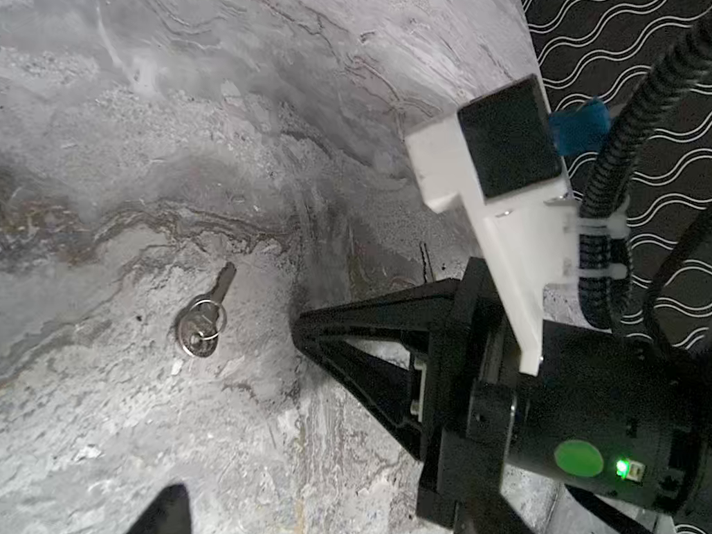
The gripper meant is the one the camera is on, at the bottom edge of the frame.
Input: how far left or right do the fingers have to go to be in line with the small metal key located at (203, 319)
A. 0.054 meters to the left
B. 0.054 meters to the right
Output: A.
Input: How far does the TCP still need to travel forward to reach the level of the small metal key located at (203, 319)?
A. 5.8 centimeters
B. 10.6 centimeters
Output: B.
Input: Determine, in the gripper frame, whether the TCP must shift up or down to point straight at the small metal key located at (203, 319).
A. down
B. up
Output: A.
